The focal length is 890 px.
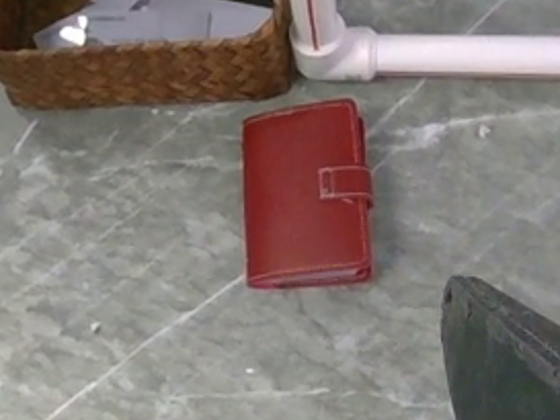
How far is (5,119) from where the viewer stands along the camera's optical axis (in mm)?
591

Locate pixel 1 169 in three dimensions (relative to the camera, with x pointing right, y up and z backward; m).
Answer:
(-0.187, 0.027, -0.580)

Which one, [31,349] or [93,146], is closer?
[31,349]

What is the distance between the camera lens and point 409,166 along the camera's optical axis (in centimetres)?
55.4

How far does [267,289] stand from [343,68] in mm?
143

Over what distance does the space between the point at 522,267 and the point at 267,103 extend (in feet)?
0.609

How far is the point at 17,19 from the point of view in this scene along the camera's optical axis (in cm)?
59.9

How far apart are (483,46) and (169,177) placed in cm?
21.0

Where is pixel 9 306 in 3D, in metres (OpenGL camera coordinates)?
(-0.172, -0.061, -0.552)

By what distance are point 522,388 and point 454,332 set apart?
3.0cm

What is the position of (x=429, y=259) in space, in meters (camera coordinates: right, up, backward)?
(0.087, -0.029, -0.536)

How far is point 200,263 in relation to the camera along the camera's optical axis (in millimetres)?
549

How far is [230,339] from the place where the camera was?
0.533 metres

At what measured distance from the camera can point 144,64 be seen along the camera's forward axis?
20.77 inches

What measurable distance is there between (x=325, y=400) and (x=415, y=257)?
100 mm

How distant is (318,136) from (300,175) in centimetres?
2.6

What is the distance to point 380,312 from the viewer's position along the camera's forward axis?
52.9cm

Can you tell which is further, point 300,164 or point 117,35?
point 117,35

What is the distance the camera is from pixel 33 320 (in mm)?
548

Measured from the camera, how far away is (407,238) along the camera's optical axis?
0.541m
